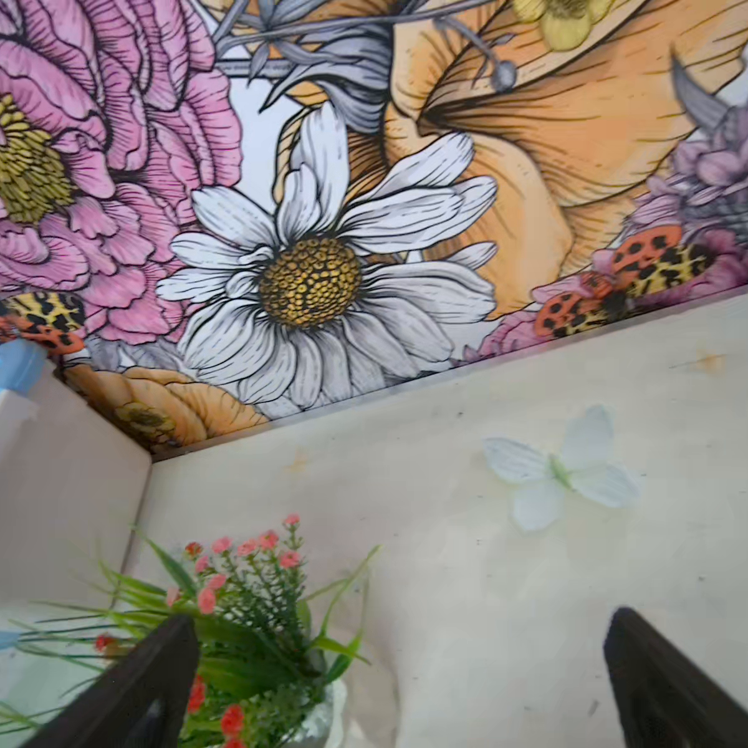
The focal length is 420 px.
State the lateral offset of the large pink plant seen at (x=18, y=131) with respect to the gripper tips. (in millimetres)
left: 244mm
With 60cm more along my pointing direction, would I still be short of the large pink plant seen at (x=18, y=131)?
no
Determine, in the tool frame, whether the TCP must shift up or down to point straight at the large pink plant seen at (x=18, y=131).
up
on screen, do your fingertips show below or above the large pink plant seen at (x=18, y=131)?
below
